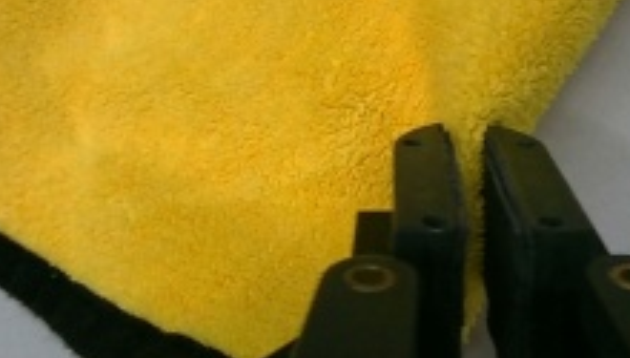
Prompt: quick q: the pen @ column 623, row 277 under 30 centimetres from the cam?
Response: I can't answer that: there isn't a pen in the photo.

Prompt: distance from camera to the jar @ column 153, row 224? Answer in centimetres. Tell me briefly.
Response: This image doesn't seem to have a jar in it.

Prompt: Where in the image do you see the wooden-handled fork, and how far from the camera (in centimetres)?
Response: This photo doesn't show any wooden-handled fork.

